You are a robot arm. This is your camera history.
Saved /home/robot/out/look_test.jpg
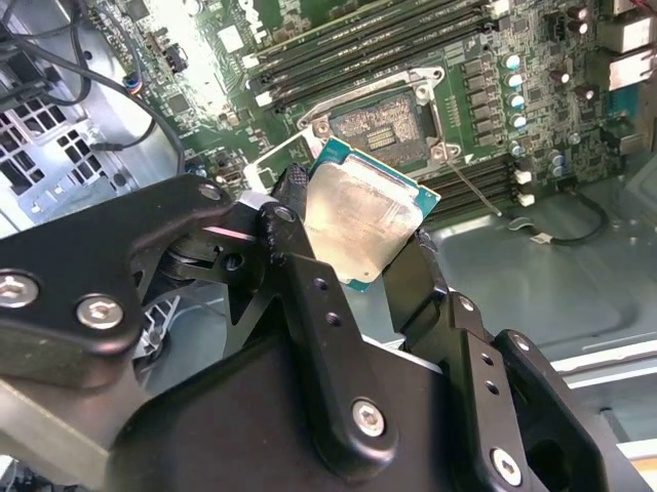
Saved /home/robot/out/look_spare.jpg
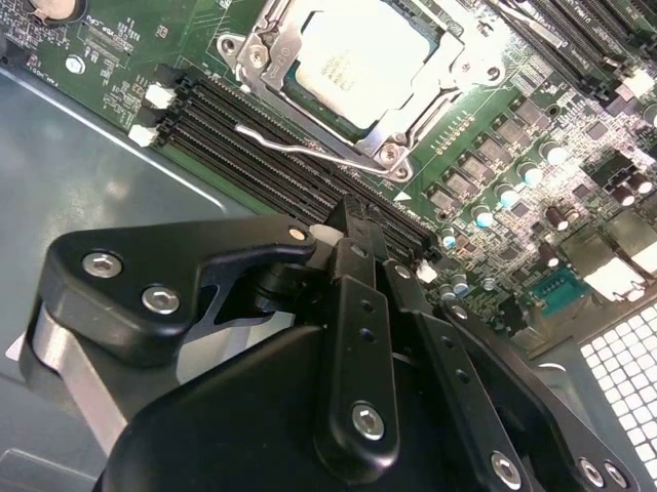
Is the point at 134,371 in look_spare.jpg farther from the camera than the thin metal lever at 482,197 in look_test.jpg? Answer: no
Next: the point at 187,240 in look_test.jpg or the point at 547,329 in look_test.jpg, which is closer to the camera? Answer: the point at 187,240 in look_test.jpg
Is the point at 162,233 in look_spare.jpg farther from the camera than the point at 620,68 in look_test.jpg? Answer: no
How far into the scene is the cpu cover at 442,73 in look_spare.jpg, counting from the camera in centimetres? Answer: 16.3cm
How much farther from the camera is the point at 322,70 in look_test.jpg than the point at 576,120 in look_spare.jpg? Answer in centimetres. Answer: 8.8cm
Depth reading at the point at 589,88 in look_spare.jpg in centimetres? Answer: 15.5cm
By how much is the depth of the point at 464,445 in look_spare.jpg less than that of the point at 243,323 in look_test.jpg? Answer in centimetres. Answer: 3.3cm
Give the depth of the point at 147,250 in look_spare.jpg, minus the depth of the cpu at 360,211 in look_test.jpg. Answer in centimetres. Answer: -6.2cm
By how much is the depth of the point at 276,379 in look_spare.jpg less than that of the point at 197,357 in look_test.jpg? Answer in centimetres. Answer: 25.1cm
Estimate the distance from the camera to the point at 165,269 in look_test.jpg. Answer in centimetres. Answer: 9.9cm
